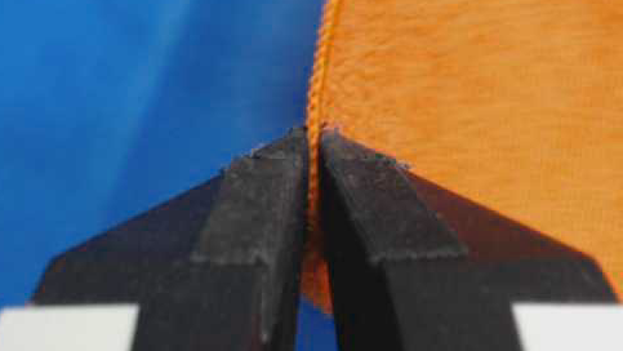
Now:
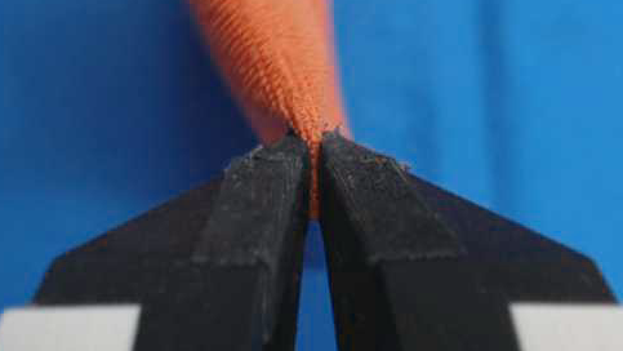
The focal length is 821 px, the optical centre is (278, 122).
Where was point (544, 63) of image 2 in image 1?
out of view
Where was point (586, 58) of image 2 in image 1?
out of view
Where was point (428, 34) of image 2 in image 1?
out of view
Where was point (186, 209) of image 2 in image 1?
on the gripper
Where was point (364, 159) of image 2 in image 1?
on the gripper
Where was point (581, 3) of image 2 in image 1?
out of view
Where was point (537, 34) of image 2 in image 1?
out of view
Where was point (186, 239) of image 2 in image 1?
on the gripper
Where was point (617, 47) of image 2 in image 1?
out of view
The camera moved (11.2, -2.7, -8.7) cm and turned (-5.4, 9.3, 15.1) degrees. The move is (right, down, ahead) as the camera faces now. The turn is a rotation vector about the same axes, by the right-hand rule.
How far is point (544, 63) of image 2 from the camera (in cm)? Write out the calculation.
Match in image 1: out of view, so can't triangulate
Estimated depth ≈ 32.8 cm
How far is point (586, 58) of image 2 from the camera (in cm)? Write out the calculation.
Match in image 1: out of view, so can't triangulate
Estimated depth ≈ 32.9 cm
